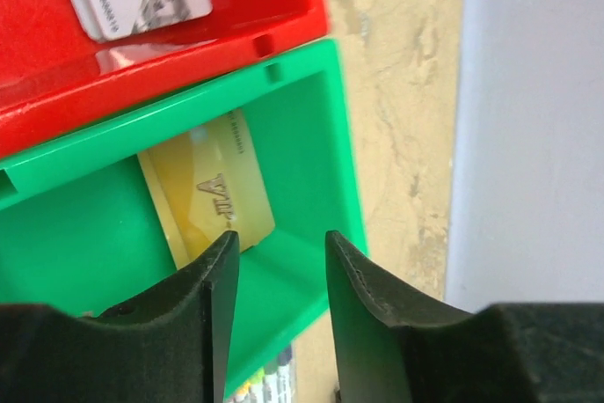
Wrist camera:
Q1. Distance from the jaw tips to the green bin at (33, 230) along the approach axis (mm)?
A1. 10 millimeters

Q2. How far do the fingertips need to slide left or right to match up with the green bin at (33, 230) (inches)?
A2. left 4.3 inches

